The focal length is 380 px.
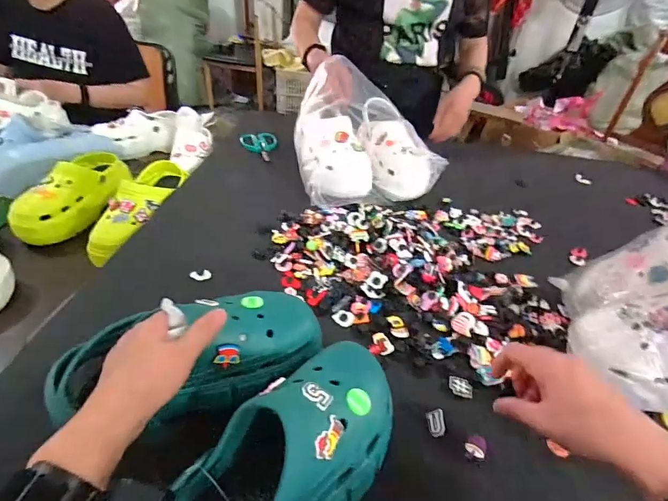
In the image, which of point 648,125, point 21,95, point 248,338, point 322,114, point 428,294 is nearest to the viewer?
point 248,338

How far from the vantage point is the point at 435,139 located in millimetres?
935

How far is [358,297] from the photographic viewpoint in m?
0.544

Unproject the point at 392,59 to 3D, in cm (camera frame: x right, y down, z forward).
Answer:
(14.1, -45.8, 90.8)

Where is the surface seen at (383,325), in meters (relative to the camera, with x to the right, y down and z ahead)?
(0.068, 0.102, 0.510)

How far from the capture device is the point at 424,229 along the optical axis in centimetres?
68.4

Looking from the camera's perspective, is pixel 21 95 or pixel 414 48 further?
pixel 21 95

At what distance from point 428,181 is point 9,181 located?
0.861 metres

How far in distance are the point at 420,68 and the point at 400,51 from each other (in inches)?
2.76

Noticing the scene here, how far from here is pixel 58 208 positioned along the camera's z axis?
2.342 feet

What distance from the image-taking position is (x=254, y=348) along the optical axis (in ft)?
1.226

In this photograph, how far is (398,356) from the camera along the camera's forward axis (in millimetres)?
482

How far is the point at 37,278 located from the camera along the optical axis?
66.2 cm

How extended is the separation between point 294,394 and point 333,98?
631mm

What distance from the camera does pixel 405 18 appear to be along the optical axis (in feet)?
2.755

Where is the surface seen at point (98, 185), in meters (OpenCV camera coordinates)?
(-0.481, -0.133, 0.773)

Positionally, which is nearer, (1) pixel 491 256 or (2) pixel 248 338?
(2) pixel 248 338

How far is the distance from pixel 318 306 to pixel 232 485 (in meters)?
0.265

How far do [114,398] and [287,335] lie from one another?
0.165m

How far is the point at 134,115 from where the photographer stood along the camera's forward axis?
0.970 m

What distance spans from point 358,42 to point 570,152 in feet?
2.524

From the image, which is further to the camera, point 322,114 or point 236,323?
point 322,114

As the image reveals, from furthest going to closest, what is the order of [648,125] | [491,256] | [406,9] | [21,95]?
[648,125] > [21,95] > [406,9] > [491,256]
